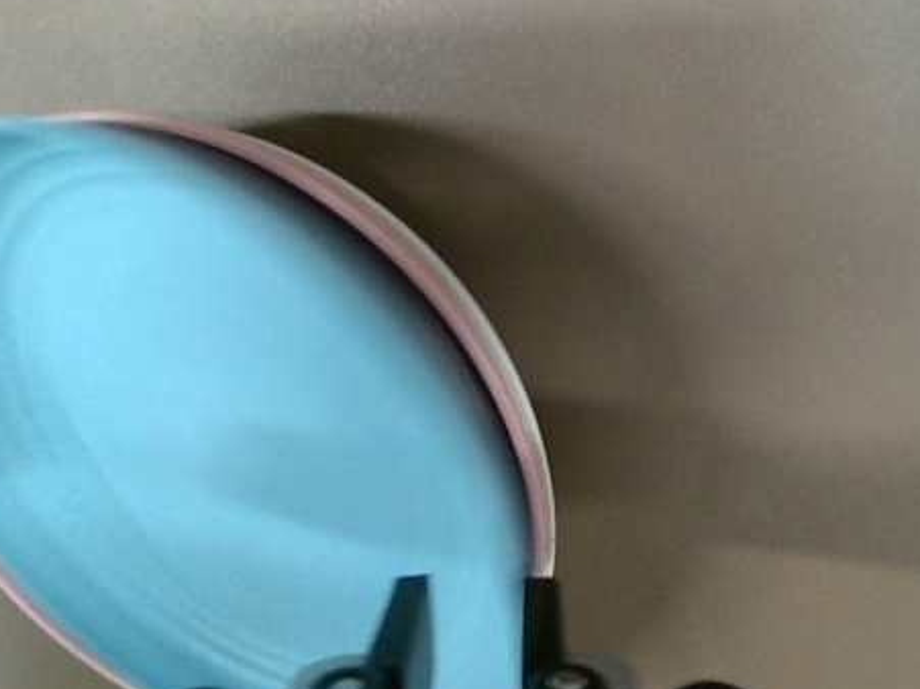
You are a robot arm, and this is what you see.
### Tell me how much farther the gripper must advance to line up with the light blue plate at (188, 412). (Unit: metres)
0.045 m or so.

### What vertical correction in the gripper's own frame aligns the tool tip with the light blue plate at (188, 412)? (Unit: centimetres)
The TCP, moving up or down in the end effector's frame to center on the light blue plate at (188, 412), needs to go 3.3 cm up.

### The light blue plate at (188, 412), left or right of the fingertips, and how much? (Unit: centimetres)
Roughly 7.6 cm to the left for the light blue plate at (188, 412).

